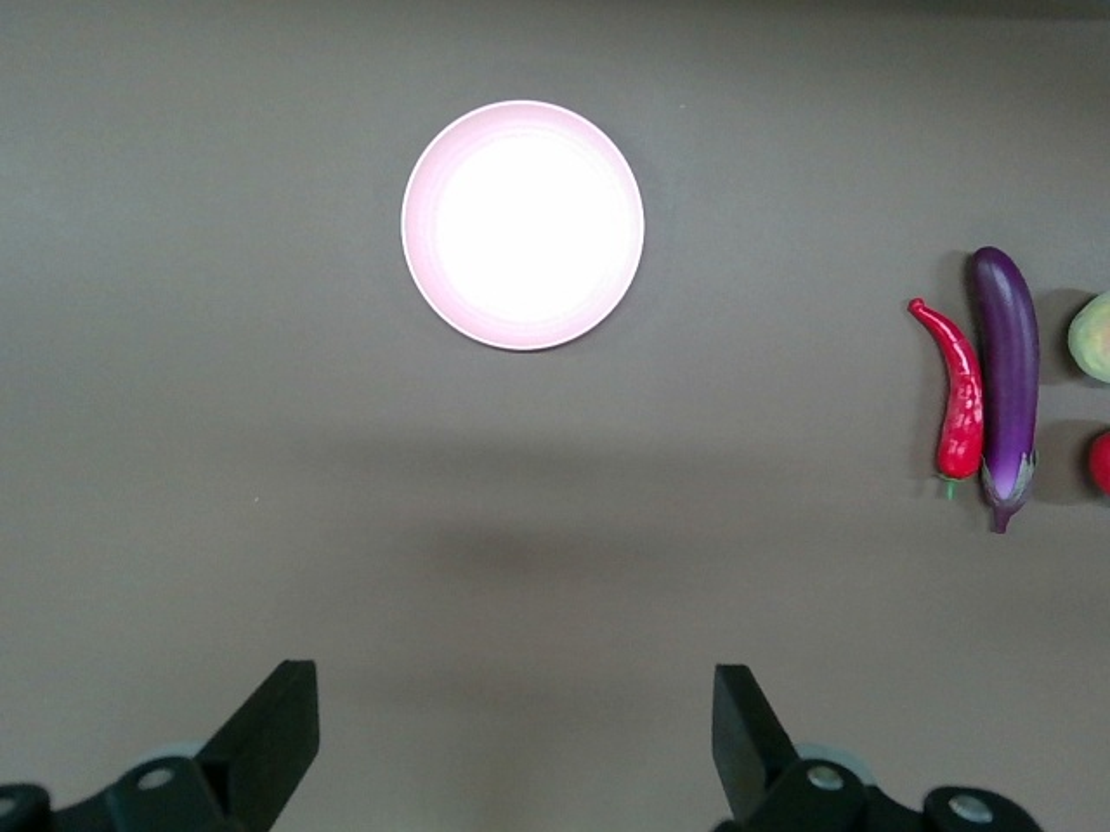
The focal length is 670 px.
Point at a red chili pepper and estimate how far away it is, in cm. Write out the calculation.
Position in the image: (961, 434)
Edges: (940, 313), (969, 475)
Span in the image = √((969 − 940)² + (475 − 313)²) = 165 px
Real span ≈ 14.3 cm
Depth = focal length × real span ÷ span in the image = 670 × 14.3 ÷ 165 = 58.1 cm
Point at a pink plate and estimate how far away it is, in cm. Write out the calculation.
Position in the image: (522, 215)
Edges: (522, 101), (522, 349)
Span in the image = 349 − 101 = 248 px
Real span ≈ 19.9 cm
Depth = focal length × real span ÷ span in the image = 670 × 19.9 ÷ 248 = 53.8 cm
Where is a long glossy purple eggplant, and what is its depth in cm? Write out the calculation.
Position in the image: (1012, 345)
Edges: (1002, 252), (1015, 512)
Span in the image = √((1015 − 1002)² + (512 − 252)²) = 260 px
Real span ≈ 22.3 cm
Depth = focal length × real span ÷ span in the image = 670 × 22.3 ÷ 260 = 57.5 cm
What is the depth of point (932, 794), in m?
0.10
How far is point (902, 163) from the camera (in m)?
0.56
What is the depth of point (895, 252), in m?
0.57
